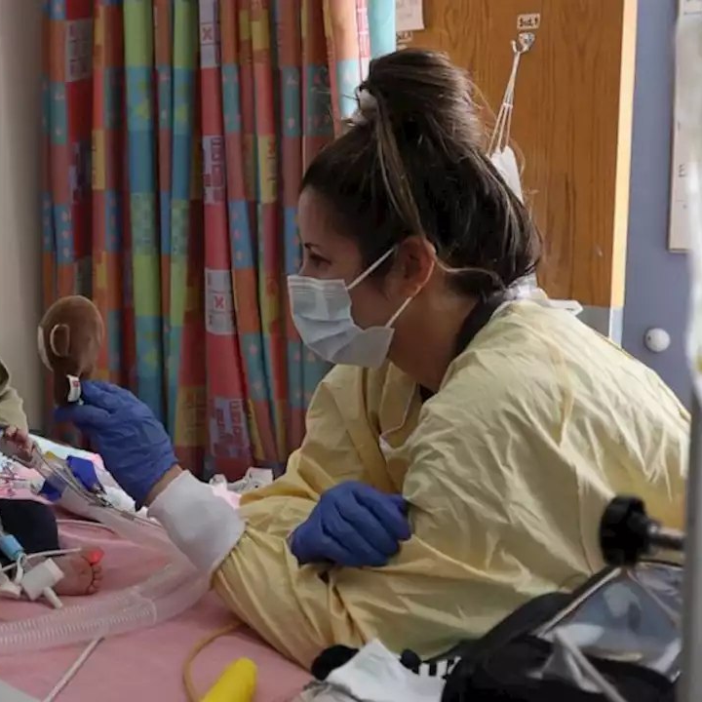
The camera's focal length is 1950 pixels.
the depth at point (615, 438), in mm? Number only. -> 2115
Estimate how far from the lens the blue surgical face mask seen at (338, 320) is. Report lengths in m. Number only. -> 2.327
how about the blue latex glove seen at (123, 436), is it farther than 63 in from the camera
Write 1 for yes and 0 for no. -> 1
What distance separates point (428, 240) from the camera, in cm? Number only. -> 224.3
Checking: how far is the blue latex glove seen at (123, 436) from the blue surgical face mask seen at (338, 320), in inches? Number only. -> 11.5
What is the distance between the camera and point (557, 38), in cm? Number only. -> 285.5
